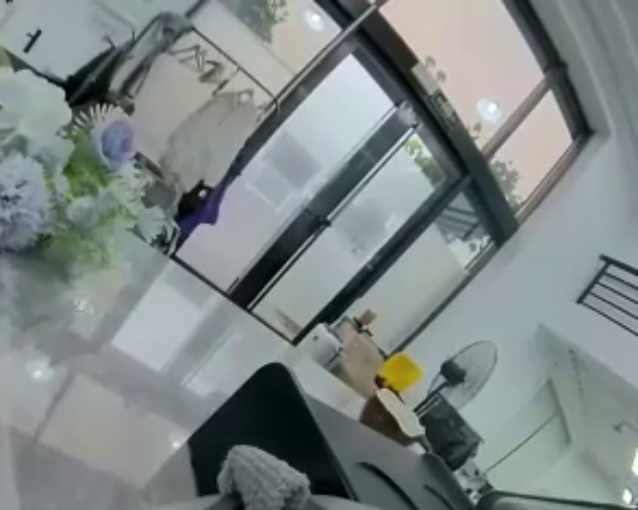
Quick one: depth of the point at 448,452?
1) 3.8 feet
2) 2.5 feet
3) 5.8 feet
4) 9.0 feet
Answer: 4
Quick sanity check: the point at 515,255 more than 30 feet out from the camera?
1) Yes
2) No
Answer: 2
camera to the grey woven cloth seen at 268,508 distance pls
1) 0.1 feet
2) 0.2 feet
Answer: 2
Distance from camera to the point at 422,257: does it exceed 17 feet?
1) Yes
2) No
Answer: 2
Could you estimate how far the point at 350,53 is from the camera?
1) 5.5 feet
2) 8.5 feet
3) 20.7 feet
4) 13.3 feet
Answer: 2
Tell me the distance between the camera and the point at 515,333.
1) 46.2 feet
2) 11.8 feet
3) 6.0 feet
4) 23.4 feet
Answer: 2
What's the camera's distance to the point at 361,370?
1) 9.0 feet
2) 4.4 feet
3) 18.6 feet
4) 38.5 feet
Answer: 1
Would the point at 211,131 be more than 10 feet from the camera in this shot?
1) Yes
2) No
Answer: 2
